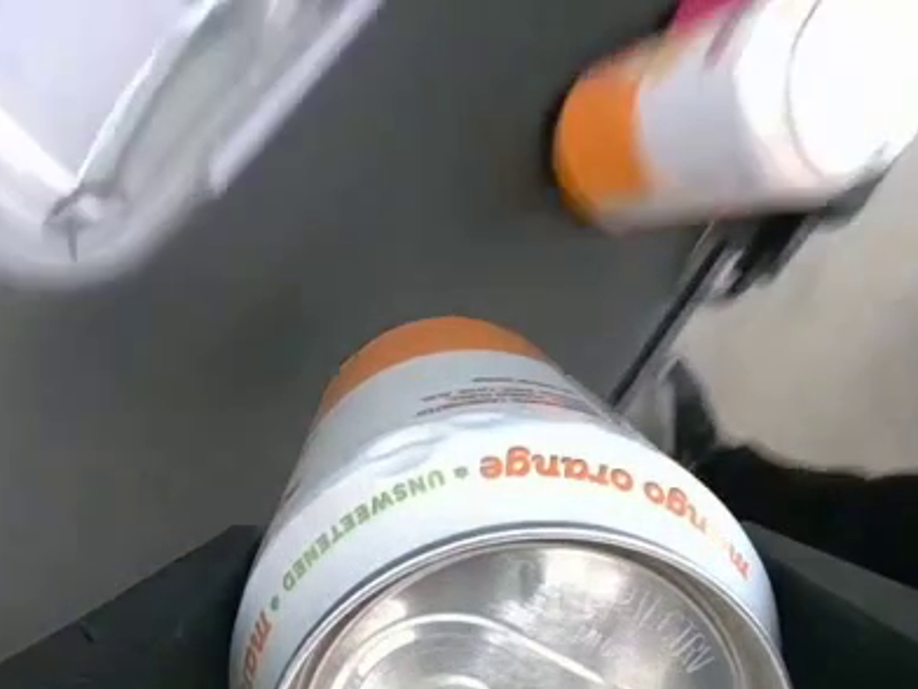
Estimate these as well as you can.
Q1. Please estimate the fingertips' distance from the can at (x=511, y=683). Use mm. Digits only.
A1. 32

